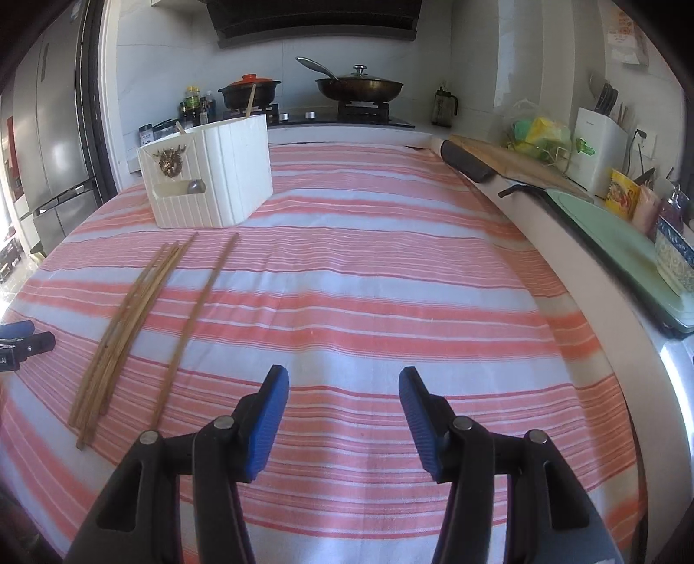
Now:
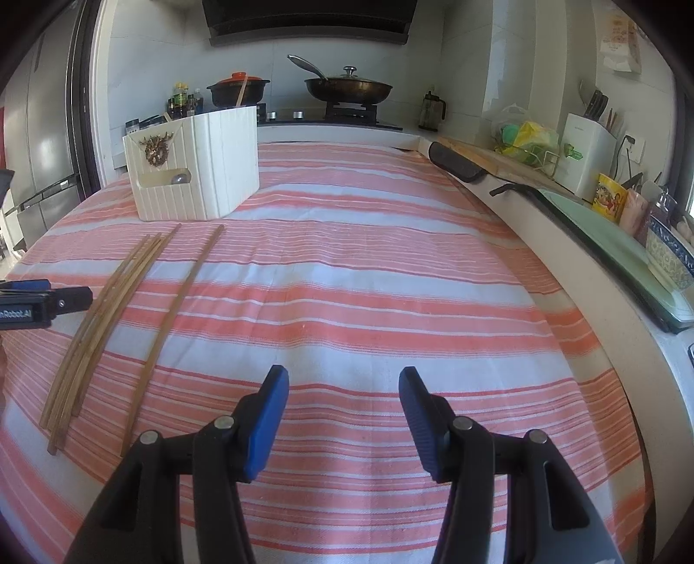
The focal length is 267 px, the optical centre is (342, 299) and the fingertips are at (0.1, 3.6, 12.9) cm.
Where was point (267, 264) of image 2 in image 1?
[280, 271]
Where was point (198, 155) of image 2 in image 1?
[211, 166]
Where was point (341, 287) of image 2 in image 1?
[348, 294]
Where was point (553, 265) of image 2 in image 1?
[559, 268]
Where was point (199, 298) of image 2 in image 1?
[217, 305]
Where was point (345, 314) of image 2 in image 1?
[351, 320]
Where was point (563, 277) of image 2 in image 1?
[568, 280]
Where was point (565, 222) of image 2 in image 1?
[571, 225]
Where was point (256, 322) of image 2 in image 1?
[269, 328]
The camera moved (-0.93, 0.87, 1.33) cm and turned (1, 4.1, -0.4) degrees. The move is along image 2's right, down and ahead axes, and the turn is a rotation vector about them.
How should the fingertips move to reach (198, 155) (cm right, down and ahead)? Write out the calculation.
In image 1: (211, 166)
Lens distortion: too large to triangulate
Estimated depth ≈ 21.7 cm
Right of the camera ≈ -14.9 cm
Down from the camera ≈ -14.9 cm
From the fingertips = (right, down, depth) - fingertips = (-14.9, -14.9, 21.7) - (0.1, 3.6, 12.9) = (-15.0, -18.5, 8.8) cm
Would closing now pinch that exact spot? no
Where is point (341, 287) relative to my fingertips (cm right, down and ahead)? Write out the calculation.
In image 1: (348, 294)
Lens distortion: small
With the camera's turn undone = (348, 294) rotated by (-1, -4.1, 0.4) degrees = (329, 299)
Parallax in x = 329 - 341 = -12 px
Pixels from centre = 329 - 342 = -13 px
Depth = (focal length · move right - pixels from centre · move ahead) / parallax = (267 · (-0.93) - (-13) · 1.33) / (-12) = (-248.31 - (-17.29)) / (-12) = -231.02 / (-12) = 19.3 cm
Right of the camera = (x - centre x) · depth / focal length = (341 - 342) · 19.3 / 267 = -0.1 cm
Down from the camera = (y - centre y) · depth / focal length = (287 - 299) · 19.3 / 267 = -0.9 cm
From the fingertips = (right, down, depth) - fingertips = (-0.1, -0.9, 19.3) - (0.1, 3.6, 12.9) = (-0.2, -4.5, 6.4) cm
Would closing now pinch that exact spot? no
